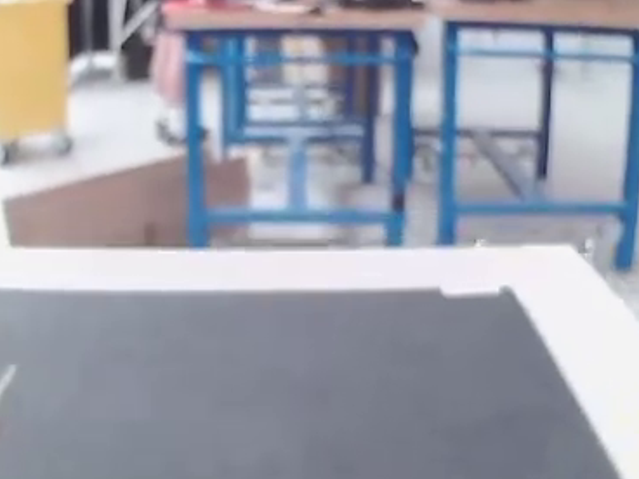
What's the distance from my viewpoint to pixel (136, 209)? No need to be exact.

Approximately 3.2 m.

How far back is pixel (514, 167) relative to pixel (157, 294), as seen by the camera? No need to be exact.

Approximately 2.9 m.

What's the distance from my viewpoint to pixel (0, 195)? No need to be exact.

Approximately 4.1 m.

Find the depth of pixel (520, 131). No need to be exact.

Approximately 4.7 m.

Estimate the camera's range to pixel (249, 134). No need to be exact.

Approximately 4.3 m.

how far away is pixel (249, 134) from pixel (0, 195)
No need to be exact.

Approximately 1.2 m.

